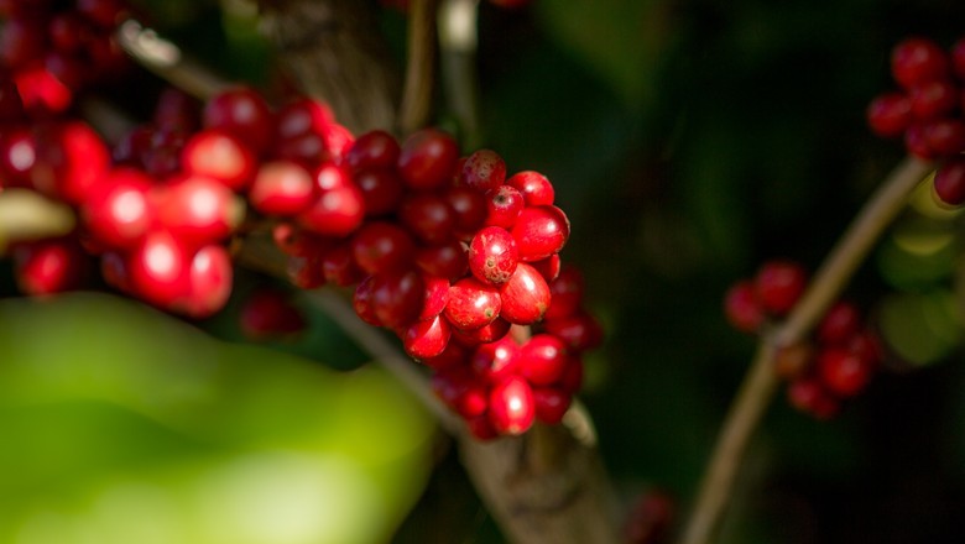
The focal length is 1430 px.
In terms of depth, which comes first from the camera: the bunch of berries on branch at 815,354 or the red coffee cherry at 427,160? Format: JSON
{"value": "red coffee cherry"}
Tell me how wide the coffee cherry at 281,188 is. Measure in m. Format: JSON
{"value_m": 0.014}
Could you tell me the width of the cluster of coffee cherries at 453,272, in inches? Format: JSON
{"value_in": 1.8}
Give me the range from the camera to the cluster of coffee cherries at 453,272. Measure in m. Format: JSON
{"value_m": 0.304}
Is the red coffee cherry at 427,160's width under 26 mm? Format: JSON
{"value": true}
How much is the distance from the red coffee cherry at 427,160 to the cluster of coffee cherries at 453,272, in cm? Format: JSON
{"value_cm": 2.5}
